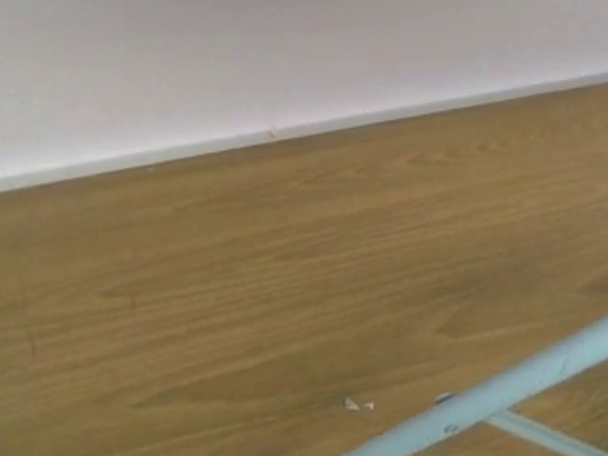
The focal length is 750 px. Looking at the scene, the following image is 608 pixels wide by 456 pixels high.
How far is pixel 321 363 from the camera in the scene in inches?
18.22

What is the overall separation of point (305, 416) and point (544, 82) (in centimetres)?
45.2

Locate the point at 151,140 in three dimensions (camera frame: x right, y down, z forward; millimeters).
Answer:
(-124, -72, 616)

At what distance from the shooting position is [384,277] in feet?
1.700

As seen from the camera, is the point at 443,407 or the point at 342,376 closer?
the point at 443,407

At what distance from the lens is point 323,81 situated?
2.092 ft

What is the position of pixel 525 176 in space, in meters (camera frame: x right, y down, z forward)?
(0.182, -0.043, 0.609)

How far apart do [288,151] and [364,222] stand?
0.335ft

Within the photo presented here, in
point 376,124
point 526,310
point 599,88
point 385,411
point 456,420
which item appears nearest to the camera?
point 456,420

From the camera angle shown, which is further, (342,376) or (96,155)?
(96,155)

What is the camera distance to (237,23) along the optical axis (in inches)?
22.57

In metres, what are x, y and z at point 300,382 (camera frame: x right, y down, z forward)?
(-0.002, 0.092, 0.453)

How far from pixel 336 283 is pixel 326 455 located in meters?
0.129

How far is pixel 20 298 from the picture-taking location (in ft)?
1.613

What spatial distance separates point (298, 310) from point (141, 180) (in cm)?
17.6

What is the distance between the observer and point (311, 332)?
48.0cm

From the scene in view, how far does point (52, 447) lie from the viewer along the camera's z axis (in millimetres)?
416

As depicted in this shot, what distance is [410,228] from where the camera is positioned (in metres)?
0.556

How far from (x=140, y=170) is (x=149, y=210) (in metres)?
0.049

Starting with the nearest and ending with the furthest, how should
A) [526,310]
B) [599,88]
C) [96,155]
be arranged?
[526,310] < [96,155] < [599,88]

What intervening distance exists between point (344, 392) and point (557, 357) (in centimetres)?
20.8

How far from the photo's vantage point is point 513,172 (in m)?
0.610

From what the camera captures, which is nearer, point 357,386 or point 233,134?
point 357,386
